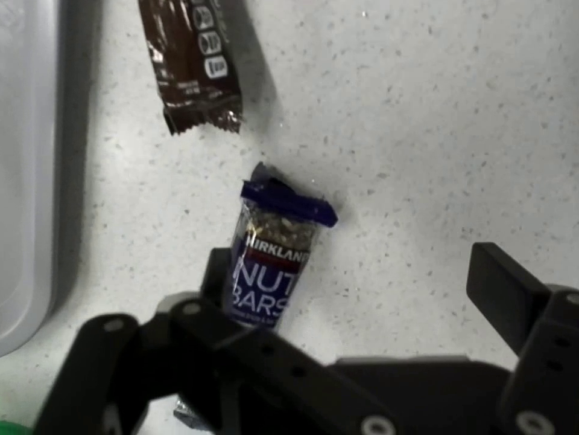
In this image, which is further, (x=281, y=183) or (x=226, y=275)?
(x=281, y=183)

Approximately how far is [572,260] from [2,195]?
283 millimetres

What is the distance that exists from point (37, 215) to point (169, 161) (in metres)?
0.06

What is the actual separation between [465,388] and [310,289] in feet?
0.48

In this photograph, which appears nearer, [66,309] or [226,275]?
[226,275]

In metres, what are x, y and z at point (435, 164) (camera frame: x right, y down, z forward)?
(0.068, -0.025, 0.209)

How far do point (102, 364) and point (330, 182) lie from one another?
14.1 cm

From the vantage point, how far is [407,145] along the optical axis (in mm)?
205

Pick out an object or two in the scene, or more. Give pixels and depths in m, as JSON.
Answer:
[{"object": "nut bar", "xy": [269, 266], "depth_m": 0.203}, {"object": "brown-wrapped bar", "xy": [195, 66], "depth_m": 0.168}]

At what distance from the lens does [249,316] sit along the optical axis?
213mm

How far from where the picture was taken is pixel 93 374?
0.09 meters

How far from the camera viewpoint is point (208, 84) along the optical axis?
17.0cm

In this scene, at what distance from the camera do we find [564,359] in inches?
3.42

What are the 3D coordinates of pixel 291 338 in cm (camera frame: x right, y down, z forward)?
(0.1, 6.6, 24.4)

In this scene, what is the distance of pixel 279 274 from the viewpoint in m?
0.20

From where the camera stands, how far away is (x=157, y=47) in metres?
0.16

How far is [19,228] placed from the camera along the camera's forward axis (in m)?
0.20
